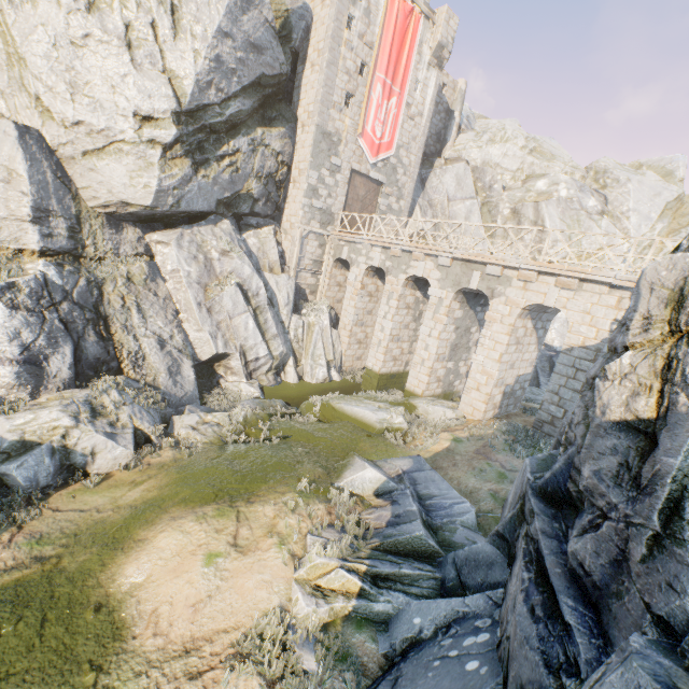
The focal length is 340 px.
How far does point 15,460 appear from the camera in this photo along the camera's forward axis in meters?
8.55

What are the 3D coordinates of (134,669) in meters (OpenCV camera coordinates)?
(-3.27, 5.04, 5.35)

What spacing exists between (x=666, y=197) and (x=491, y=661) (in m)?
36.6

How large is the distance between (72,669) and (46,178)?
15187 mm

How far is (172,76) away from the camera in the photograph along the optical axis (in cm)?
1394

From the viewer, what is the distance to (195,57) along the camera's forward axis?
556 inches

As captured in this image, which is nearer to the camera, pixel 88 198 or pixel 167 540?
pixel 167 540

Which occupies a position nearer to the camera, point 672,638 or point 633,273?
point 672,638

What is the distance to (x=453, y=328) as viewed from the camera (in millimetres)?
16594

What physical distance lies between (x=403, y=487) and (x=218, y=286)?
12.2m

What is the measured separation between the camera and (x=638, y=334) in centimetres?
438

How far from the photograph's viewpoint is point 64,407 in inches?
377

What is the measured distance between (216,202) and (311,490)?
576 inches

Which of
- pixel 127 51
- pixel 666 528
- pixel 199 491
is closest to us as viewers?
pixel 666 528

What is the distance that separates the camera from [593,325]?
1159 centimetres

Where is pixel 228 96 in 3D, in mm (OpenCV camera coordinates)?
(-5302, -11367, 15781)

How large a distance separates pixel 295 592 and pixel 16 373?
33.0 ft

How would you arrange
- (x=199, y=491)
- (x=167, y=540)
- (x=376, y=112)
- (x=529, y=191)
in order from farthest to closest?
(x=529, y=191)
(x=376, y=112)
(x=199, y=491)
(x=167, y=540)

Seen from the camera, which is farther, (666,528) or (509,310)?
(509,310)

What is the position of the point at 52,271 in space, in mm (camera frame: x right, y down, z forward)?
(-10055, -2500, 11852)

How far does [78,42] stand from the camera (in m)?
12.9

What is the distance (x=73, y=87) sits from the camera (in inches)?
514

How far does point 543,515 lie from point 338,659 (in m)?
4.02
